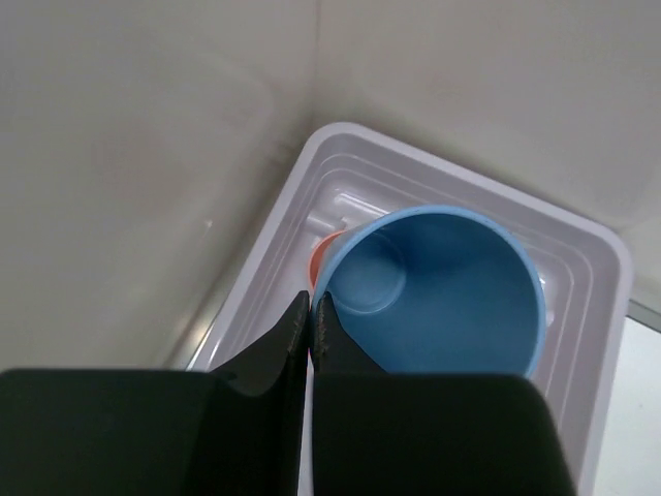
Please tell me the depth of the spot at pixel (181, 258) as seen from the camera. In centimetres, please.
37.8

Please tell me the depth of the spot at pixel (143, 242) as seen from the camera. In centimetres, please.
30.6

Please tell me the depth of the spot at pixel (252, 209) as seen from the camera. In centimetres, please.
50.7

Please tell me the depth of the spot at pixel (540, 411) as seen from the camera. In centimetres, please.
3.3

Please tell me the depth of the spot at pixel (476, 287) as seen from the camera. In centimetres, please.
17.5

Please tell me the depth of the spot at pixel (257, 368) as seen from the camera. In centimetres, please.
7.9

